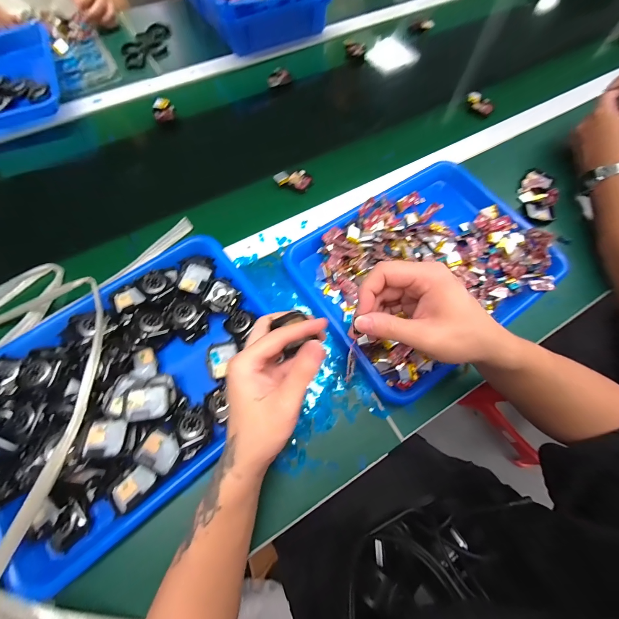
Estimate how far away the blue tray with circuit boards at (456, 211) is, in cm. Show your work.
Opposite edges: (338, 341), (512, 209)
Real span ≈ 30.9 cm
Span in the image = sqrt((512 - 338)^2 + (341 - 209)^2) = 218 px
Focal length ≈ 270 px
Distance from the camera = focal length * real span / span in the image = 270 * 30.9 / 218 = 38.3 cm
